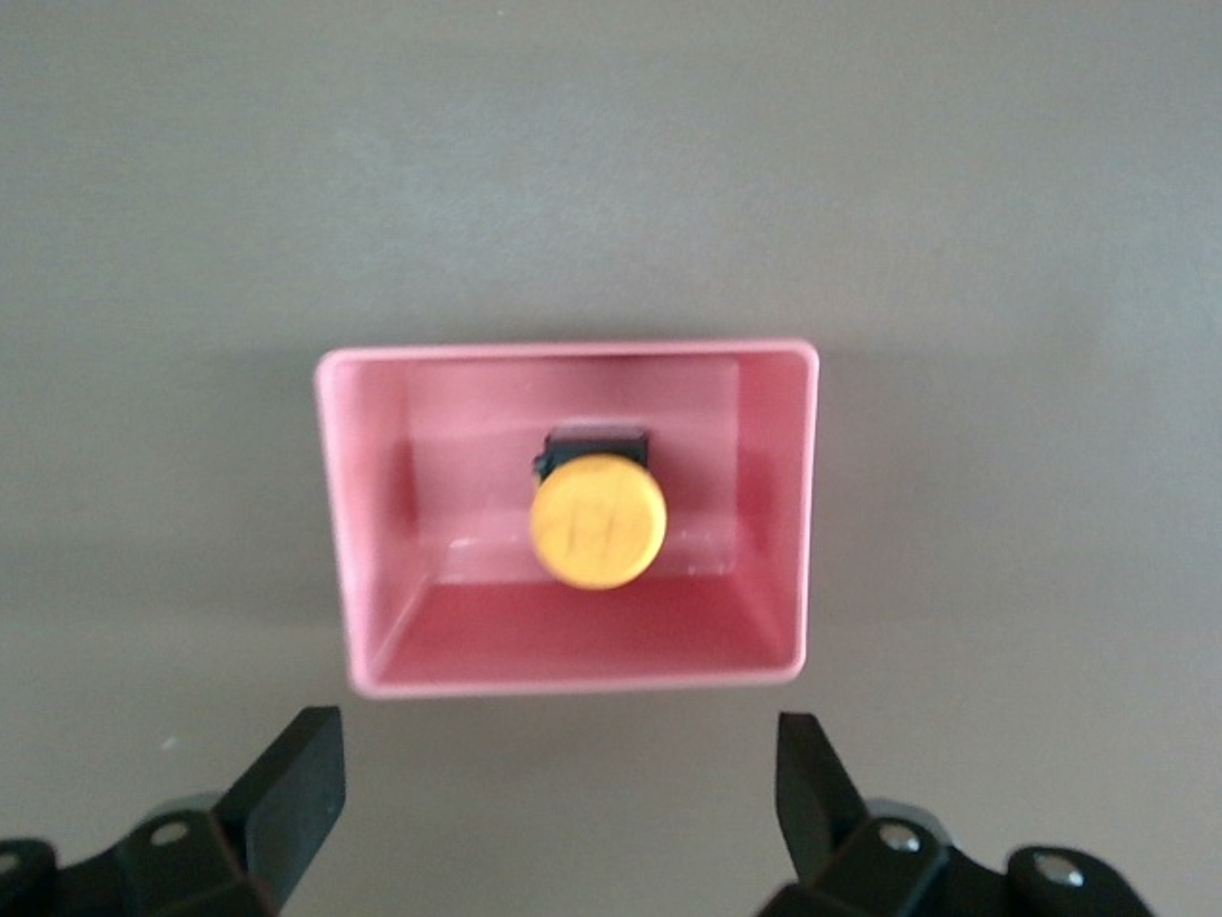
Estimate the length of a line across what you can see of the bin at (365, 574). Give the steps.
Physical span ≈ 14.6 cm
Edge pixels: (332, 524), (810, 512)
Apparent span = √((810 - 332)² + (524 - 512)²) = 478 px
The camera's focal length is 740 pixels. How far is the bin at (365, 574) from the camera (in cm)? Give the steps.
Depth = focal length × physical span / apparent span = 740 × 14.6 / 478 = 22.6 cm
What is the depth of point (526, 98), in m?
0.260
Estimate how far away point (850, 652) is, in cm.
31.7
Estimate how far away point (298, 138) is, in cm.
25.8
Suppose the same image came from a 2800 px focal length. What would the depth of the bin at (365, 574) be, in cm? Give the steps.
Depth = focal length × physical span / apparent span = 2800 × 14.6 / 478 = 85.5 cm
